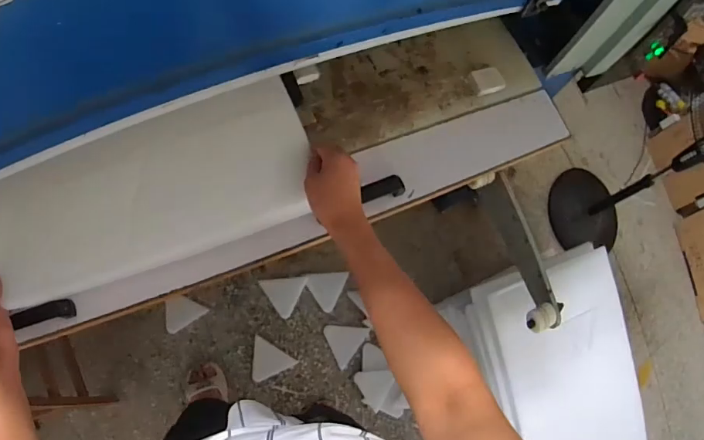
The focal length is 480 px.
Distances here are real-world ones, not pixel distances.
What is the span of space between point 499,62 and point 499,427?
638 millimetres

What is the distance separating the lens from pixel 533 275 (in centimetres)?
79.8

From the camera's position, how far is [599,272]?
140.7cm

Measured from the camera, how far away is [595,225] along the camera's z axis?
5.933ft

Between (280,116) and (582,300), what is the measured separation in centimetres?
113.2

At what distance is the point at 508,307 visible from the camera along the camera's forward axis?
4.256 ft

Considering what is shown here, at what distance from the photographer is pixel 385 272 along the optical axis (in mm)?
535

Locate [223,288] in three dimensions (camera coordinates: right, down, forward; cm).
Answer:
(-41.9, 22.8, 151.7)

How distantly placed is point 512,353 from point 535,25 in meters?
0.864

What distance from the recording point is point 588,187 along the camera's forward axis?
1827 mm

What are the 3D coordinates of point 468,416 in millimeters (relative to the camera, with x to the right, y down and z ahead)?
(122, 186, 425)

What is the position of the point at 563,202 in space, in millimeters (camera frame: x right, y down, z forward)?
(873, -70, 1800)

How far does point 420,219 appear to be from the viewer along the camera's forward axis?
1.584 m

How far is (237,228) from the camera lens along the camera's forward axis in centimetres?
63.1

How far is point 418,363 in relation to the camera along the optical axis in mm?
489
